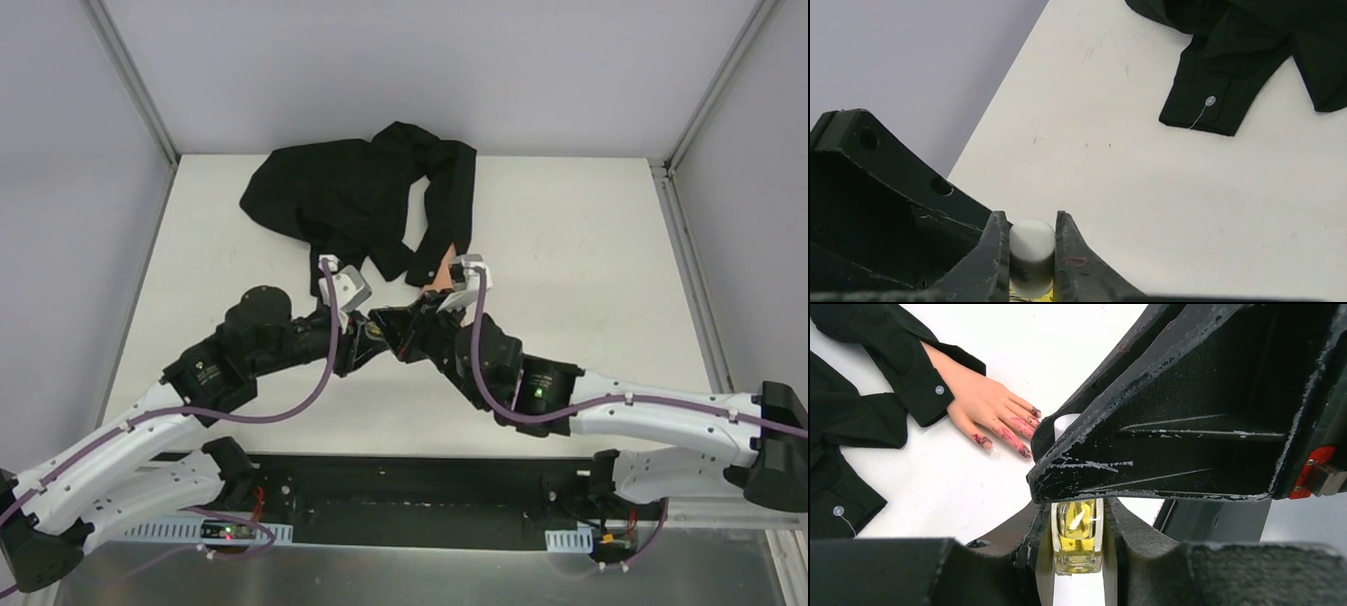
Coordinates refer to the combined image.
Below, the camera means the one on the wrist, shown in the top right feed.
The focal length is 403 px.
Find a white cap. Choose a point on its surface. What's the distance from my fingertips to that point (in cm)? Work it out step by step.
Where the fingertips would meet: pixel (1037, 220), depth ≈ 14.9 cm
White cap: pixel (1031, 247), depth ≈ 12.1 cm
Forward = object depth - fingertip depth = 12.1 - 14.9 = -2.8 cm
Right of the fingertips ≈ -0.1 cm
Down from the fingertips ≈ 0.5 cm
Distance = √(forward² + right² + down²) = √((-2.8)² + (-0.1)² + 0.5²) = 2.8 cm
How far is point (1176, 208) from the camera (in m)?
0.413
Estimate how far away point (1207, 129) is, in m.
0.425
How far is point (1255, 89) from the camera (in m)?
0.409
